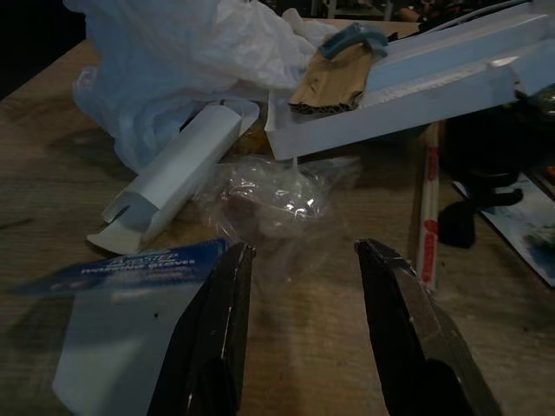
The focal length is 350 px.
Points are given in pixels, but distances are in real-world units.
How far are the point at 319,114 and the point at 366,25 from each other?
10.0 centimetres

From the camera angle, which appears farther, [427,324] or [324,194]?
[324,194]

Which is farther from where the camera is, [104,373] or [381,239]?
[381,239]

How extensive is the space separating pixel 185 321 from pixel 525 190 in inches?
8.80

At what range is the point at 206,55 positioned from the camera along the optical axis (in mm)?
192

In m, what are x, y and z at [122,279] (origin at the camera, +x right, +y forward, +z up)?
(-0.069, 0.154, -0.031)

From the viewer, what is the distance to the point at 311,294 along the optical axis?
0.516 feet

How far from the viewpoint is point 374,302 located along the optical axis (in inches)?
3.43

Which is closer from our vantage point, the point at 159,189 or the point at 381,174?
the point at 159,189

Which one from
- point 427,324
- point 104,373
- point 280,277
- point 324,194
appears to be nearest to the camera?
point 427,324

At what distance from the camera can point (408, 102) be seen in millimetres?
175

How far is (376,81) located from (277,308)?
15.4 centimetres

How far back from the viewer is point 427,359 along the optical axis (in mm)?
65

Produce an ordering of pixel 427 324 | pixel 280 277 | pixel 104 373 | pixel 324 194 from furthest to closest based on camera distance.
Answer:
pixel 324 194, pixel 280 277, pixel 104 373, pixel 427 324

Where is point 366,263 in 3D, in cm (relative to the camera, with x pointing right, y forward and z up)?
(2.3, 9.9, -1.6)

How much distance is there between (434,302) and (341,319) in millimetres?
76

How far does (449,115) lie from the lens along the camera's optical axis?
176mm

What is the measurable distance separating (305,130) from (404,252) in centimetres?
8.1

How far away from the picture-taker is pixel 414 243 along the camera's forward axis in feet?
0.61

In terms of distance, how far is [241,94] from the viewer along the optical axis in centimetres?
22.7

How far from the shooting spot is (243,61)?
8.11 inches

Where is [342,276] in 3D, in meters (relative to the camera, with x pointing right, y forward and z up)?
(0.028, 0.165, -0.032)

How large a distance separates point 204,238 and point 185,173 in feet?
0.11
